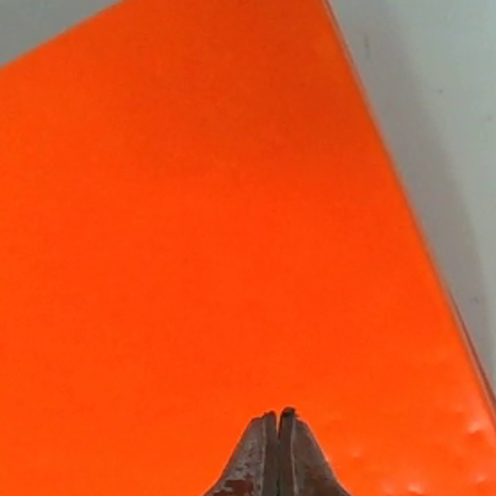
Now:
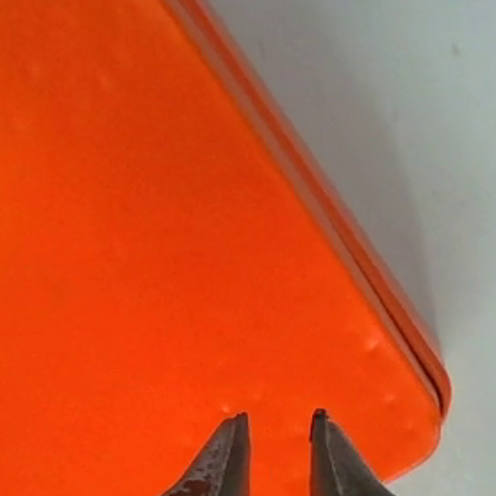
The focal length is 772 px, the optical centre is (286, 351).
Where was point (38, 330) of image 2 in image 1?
[157, 293]
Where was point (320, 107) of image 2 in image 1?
[419, 101]
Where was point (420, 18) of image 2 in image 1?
out of view
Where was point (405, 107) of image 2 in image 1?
out of view
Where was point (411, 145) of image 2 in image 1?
out of view
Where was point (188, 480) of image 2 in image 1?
on the gripper
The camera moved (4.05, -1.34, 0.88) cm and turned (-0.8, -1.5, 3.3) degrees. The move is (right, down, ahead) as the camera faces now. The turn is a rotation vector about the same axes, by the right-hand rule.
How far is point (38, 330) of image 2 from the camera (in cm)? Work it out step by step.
Match in image 1: (157, 293)
Lens distortion: small
Corrected for the turn = (157, 293) rotated by (0.8, 1.5, -3.3) degrees = (174, 289)
Disparity in x = 174 - 38 = 136 px
Pixels from centre = 174 - 286 = -112 px
Depth = (focal length × move right - pixels from centre × move ahead) / disparity = (772 × 4.05 - (-112) × 0.88) / 136 = (3126.6 - (-98.56)) / 136 = 3225.16 / 136 = 23.7 cm
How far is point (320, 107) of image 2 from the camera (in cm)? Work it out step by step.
Match in image 1: (419, 101)
Lens distortion: small
Corrected for the turn = (419, 101) rotated by (0.8, 1.5, -3.3) degrees = (425, 80)
Disparity in x = 425 - 320 = 105 px
Pixels from centre = 425 - 286 = 139 px
Depth = (focal length × move right - pixels from centre × move ahead) / disparity = (772 × 4.05 - 139 × 0.88) / 105 = (3126.6 - 122.32) / 105 = 3004.28 / 105 = 28.6 cm
